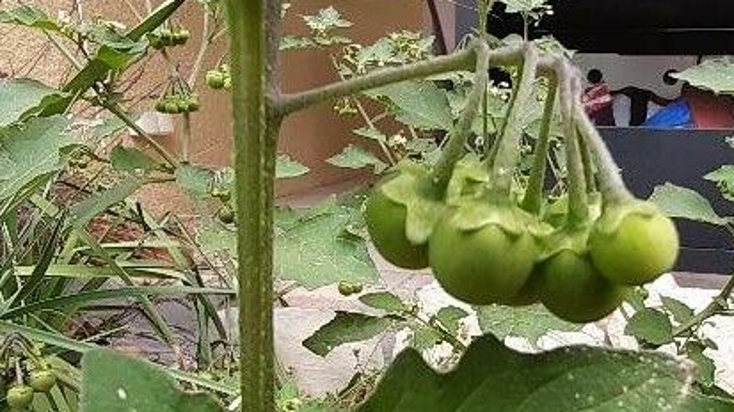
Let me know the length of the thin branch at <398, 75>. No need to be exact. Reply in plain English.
It comes to about 2 centimetres.
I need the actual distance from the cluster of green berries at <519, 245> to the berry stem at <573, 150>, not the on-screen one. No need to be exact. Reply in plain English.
The distance is about 1 centimetre.
